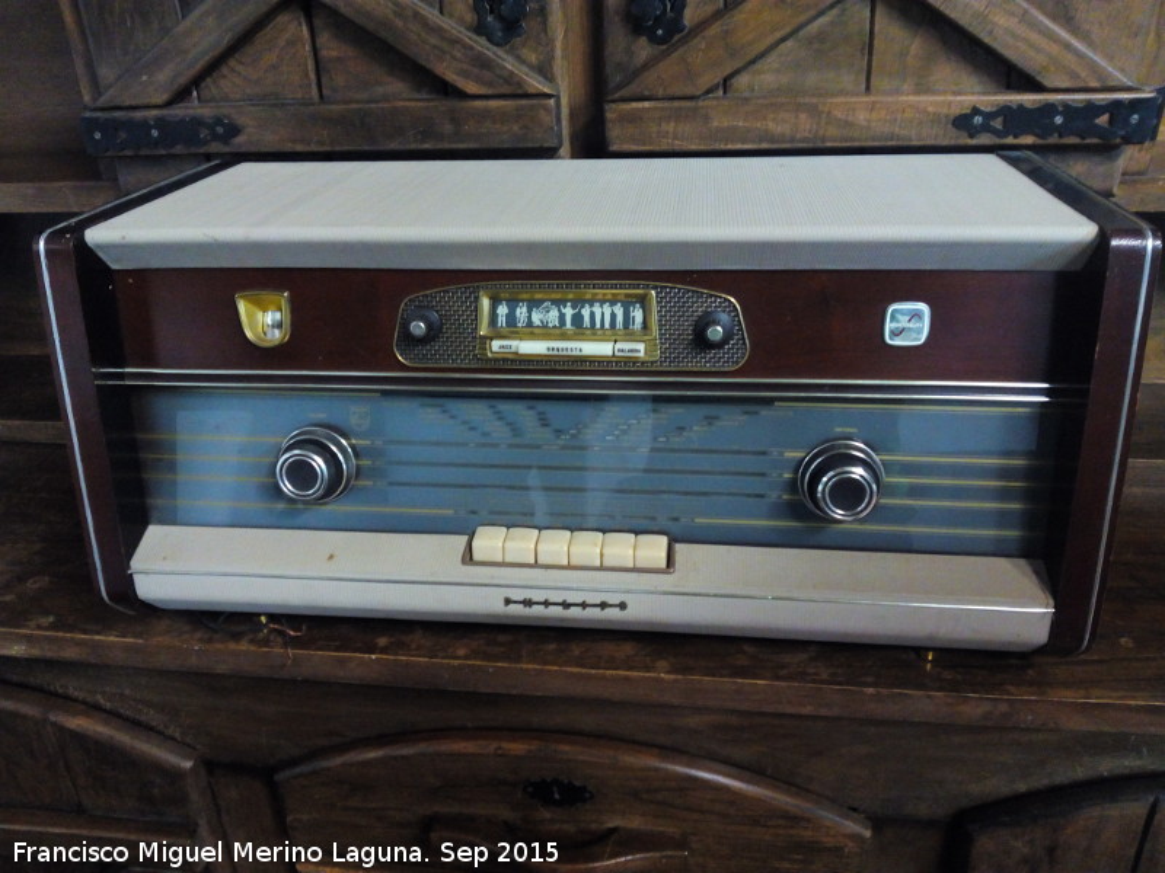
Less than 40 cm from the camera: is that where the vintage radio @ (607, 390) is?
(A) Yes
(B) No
B
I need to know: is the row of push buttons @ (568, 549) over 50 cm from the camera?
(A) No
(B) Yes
B
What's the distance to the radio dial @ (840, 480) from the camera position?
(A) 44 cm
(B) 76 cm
B
